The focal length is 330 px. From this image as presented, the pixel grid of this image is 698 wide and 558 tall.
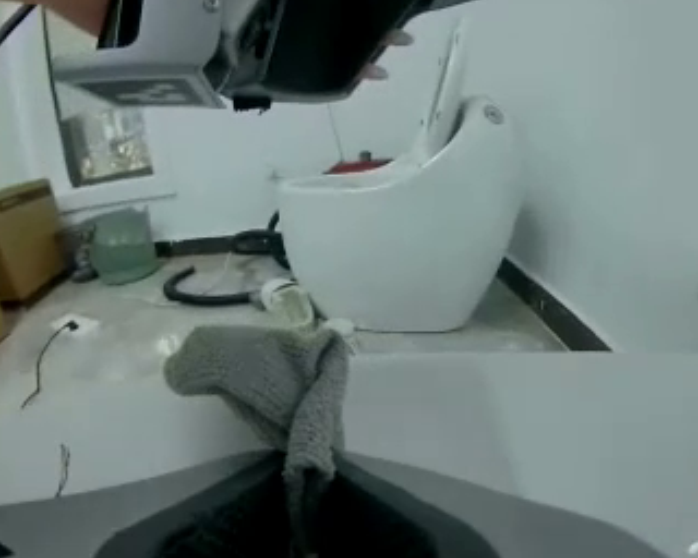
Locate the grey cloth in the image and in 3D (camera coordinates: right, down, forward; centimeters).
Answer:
(282, 373), at (-2.1, 3.1, 10.4)

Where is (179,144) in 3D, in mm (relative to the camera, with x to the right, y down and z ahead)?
(-835, -686, 1466)

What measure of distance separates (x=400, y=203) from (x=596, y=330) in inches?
23.48

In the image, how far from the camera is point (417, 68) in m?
1.39

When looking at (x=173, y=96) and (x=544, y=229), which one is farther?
(x=544, y=229)

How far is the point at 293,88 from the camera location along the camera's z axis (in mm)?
136

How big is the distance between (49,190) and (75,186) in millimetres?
437

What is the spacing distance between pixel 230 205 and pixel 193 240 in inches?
10.94

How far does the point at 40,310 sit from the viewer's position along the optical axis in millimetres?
1092

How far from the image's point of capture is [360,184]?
109.6 centimetres

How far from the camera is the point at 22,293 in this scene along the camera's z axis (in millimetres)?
1098

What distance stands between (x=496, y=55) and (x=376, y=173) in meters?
0.71

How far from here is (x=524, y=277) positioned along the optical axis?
1.11 m

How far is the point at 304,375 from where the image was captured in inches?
4.17

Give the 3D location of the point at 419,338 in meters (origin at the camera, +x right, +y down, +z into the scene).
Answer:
(0.204, 0.170, 0.937)

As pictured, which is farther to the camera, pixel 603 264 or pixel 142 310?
pixel 142 310

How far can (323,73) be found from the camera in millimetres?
134

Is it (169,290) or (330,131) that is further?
(330,131)
